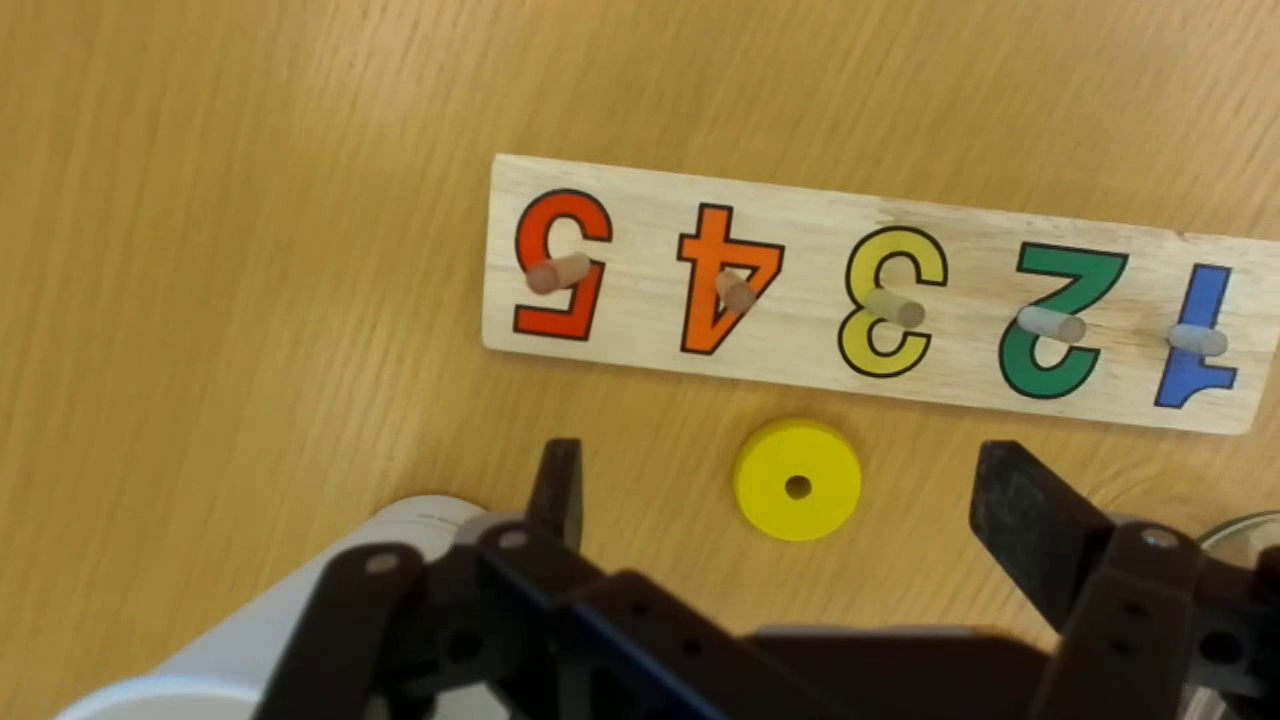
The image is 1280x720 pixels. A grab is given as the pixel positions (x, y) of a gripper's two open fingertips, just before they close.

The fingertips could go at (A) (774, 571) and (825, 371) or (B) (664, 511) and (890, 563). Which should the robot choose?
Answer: A

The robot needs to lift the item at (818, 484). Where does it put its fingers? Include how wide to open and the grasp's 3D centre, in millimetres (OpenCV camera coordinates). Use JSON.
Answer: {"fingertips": [[703, 510], [886, 436]], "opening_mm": 59, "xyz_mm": [46, 33, 221]}

